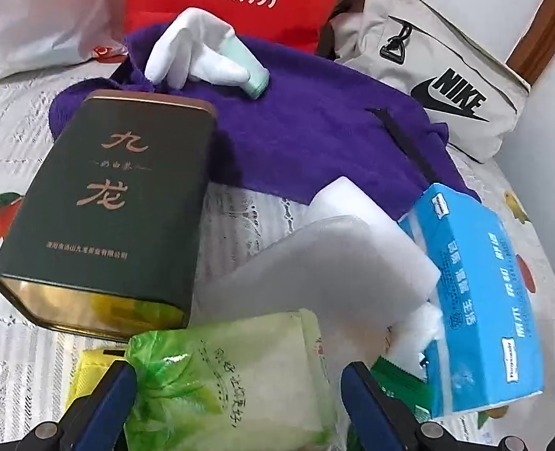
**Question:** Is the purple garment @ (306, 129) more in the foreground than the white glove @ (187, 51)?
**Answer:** No.

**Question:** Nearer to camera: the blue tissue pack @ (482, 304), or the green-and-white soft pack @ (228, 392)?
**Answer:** The green-and-white soft pack.

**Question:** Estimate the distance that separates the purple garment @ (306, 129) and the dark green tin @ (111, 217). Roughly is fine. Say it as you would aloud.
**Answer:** Twenty-two centimetres.

